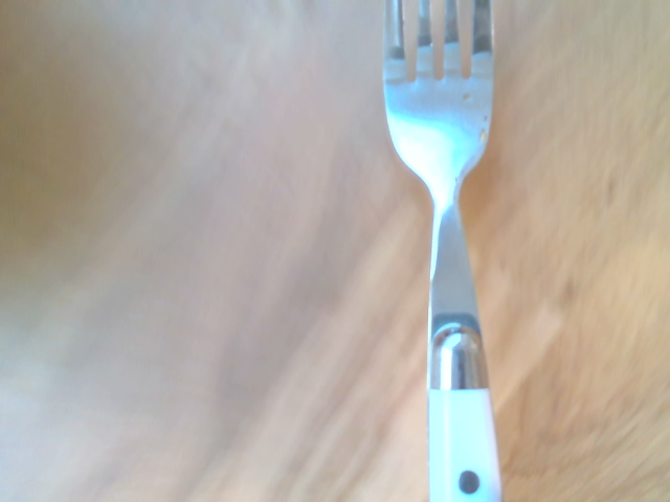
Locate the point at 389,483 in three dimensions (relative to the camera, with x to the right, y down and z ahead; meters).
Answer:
(0.014, 0.064, 0.172)

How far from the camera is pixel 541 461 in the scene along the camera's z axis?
0.174 m

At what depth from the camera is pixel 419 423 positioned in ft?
0.568

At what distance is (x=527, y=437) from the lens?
0.175 m

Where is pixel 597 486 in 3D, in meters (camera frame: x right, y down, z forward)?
(0.071, 0.066, 0.173)

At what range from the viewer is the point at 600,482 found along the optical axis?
0.568ft

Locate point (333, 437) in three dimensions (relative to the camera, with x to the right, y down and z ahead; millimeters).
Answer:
(-1, 53, 173)

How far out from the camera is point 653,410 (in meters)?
0.174

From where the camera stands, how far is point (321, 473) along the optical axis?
0.566 ft

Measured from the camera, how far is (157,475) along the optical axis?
6.79 inches

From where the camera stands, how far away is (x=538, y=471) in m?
0.174

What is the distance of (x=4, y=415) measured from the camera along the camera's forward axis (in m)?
0.173
